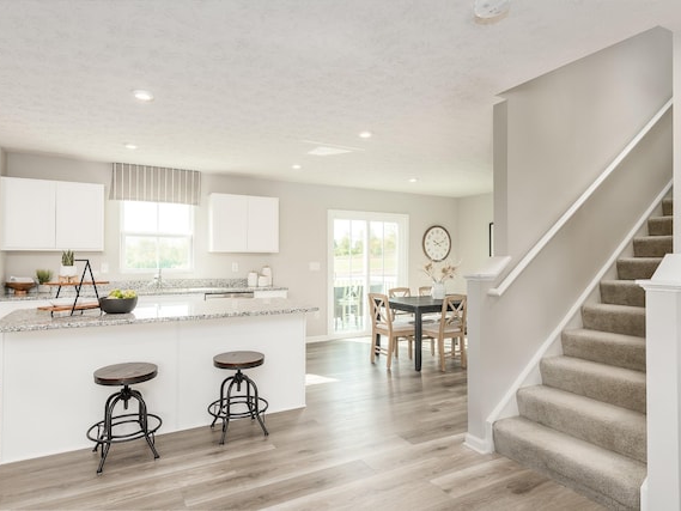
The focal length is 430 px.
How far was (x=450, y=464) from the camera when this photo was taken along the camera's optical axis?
8.96ft

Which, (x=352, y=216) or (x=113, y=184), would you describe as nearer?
(x=113, y=184)

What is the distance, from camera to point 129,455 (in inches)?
110

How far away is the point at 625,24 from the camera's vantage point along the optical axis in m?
2.19

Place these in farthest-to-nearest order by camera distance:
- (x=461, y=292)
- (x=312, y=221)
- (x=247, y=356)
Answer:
(x=461, y=292), (x=312, y=221), (x=247, y=356)

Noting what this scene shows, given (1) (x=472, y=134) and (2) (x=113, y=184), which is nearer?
(1) (x=472, y=134)

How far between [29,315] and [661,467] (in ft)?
12.8

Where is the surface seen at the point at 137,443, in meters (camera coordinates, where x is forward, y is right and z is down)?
(2.99, -1.45, 1.34)

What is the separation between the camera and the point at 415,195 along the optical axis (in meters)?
7.70

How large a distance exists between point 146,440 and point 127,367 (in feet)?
1.72

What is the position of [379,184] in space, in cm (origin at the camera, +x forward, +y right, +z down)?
(677, 62, -112)

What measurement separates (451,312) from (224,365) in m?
3.12

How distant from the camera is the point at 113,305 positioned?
10.0 ft

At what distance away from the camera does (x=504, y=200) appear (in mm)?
3006

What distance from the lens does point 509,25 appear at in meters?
2.16

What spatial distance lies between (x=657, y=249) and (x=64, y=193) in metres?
5.84

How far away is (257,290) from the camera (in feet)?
19.0

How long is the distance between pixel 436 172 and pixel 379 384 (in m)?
3.01

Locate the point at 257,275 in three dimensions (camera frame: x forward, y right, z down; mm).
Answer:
(6155, -1204, 295)

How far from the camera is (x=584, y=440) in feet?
8.62

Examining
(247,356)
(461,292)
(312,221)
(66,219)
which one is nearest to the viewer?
(247,356)

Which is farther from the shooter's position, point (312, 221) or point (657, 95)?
point (312, 221)

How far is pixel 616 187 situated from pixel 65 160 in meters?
5.76
